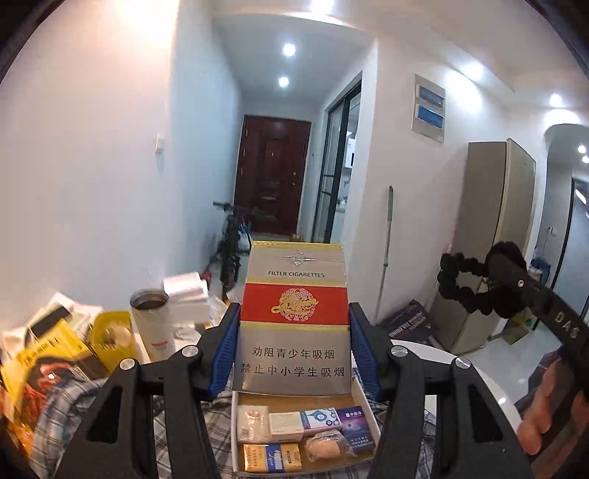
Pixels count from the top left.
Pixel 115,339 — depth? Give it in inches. Roughly 13.2in
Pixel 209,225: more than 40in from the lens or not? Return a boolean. True
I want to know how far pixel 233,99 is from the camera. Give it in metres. Roughly 2.494m
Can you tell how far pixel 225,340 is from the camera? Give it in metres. Roughly 0.086m
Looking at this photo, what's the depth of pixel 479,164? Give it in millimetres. Roughly 1258mm
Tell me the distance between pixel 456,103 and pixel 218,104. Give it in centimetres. Roughly 226.2cm
